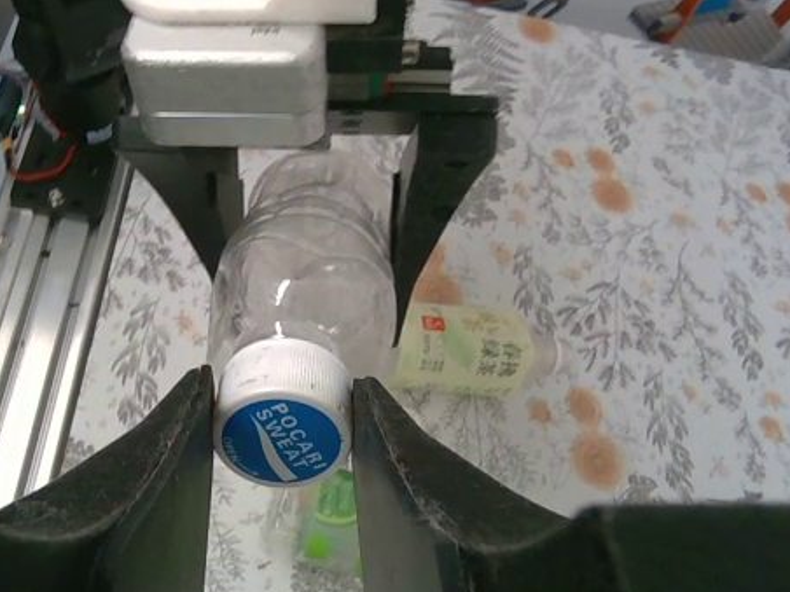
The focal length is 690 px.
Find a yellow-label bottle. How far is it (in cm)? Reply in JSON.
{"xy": [455, 348], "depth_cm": 47.0}
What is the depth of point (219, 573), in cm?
43.1
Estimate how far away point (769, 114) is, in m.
0.733
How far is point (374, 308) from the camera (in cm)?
20.2
